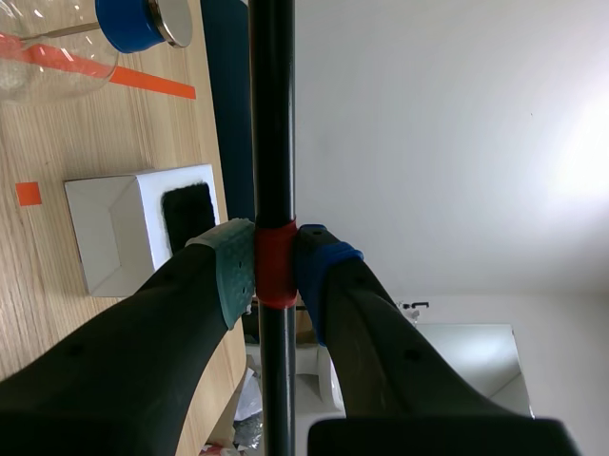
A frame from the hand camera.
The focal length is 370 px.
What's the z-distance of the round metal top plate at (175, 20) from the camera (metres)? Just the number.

0.25

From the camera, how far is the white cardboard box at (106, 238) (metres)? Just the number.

0.34

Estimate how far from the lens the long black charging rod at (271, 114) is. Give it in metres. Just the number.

0.10

